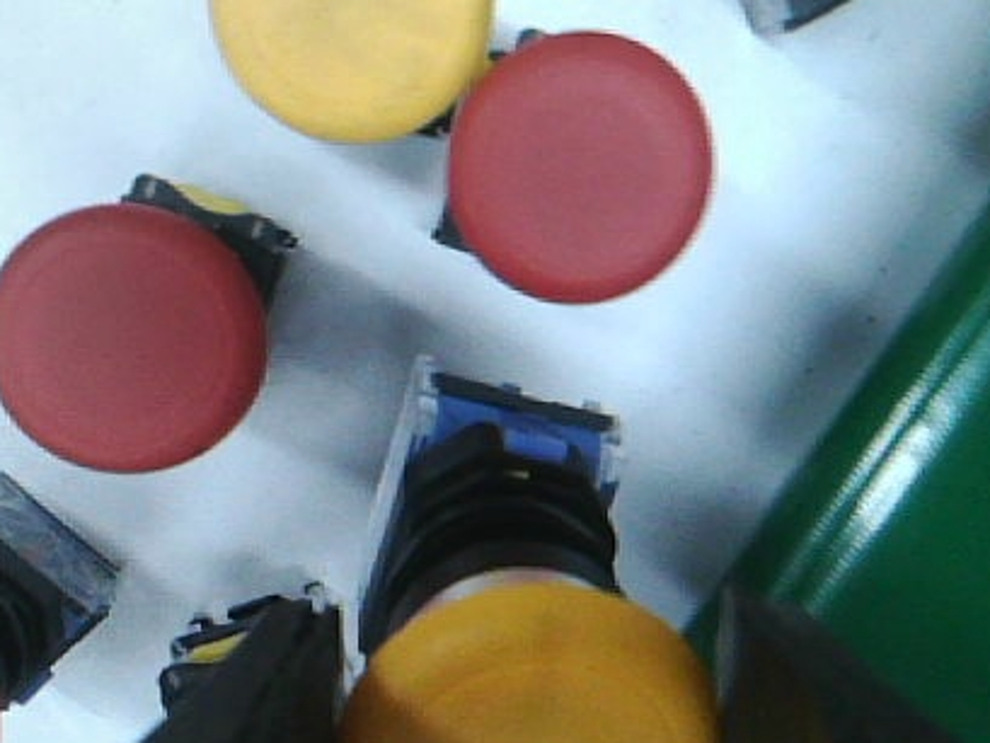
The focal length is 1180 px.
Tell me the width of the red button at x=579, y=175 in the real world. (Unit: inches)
Around 1.5 inches, I'd say.

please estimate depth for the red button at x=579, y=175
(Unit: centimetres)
16.7 centimetres or so.

